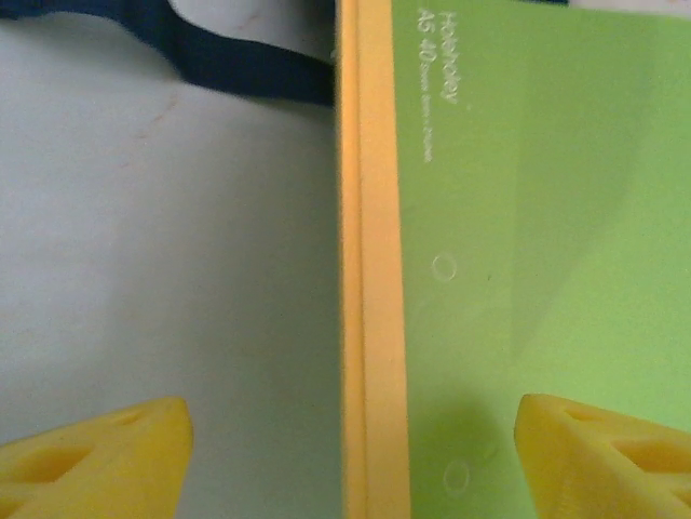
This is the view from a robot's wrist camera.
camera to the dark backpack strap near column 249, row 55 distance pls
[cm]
17.5

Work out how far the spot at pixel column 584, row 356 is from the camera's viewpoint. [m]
0.116

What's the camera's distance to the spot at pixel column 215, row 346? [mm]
155

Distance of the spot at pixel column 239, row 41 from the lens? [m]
0.173

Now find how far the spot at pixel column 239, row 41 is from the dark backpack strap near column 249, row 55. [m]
0.007

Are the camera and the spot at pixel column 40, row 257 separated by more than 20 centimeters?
nope

